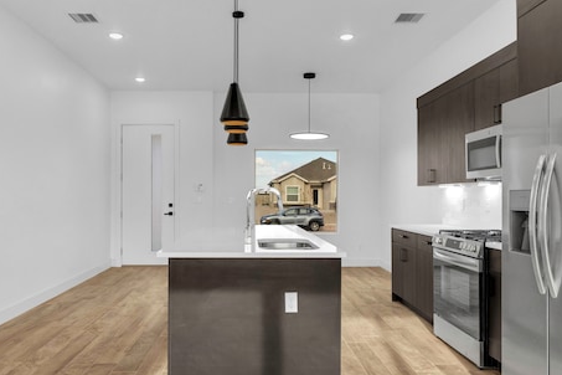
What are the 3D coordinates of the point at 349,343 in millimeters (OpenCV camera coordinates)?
(552, 1273, 3822)

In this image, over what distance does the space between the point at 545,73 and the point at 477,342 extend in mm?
1862

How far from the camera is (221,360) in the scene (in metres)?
2.59

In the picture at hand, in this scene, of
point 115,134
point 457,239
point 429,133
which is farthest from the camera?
point 115,134

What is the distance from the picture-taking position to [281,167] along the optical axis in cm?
796

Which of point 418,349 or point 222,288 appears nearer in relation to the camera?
point 222,288

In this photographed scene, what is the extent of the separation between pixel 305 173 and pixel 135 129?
9.64ft

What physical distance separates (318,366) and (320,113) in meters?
5.81

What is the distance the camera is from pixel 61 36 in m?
5.01

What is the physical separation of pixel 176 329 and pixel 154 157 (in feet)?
17.7

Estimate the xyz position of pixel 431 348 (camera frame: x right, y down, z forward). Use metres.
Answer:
(1.18, 1.27, 3.74)

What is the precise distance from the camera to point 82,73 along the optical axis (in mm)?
6234

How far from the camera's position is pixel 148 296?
5404 mm

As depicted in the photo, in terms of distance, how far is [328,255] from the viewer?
258 centimetres

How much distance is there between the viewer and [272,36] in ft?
16.7

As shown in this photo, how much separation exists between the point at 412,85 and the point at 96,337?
16.5 ft

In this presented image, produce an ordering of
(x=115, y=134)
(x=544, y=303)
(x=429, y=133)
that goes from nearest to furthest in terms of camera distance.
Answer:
(x=544, y=303) < (x=429, y=133) < (x=115, y=134)

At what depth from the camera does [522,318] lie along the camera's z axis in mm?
2507

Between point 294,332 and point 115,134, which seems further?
point 115,134

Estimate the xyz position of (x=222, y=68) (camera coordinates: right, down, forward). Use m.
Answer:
(-0.80, -1.62, 6.33)

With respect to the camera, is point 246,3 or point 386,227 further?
point 386,227

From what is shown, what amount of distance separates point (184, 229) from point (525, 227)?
228 inches

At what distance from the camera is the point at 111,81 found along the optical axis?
22.8ft
